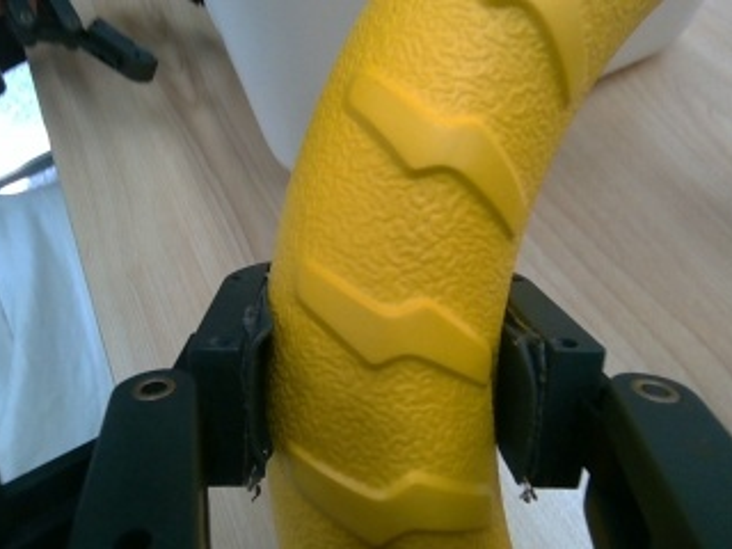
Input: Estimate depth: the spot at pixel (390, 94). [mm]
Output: 67
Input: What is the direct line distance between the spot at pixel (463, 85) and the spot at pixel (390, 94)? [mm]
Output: 10
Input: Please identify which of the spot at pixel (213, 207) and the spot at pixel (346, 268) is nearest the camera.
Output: spot at pixel (346, 268)
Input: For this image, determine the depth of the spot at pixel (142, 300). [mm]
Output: 251
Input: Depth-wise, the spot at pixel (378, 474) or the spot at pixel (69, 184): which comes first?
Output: spot at pixel (378, 474)
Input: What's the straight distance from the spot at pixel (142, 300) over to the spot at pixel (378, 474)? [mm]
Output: 214
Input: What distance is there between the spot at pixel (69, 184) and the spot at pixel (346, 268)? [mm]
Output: 294
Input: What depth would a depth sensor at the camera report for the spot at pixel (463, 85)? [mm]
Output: 65
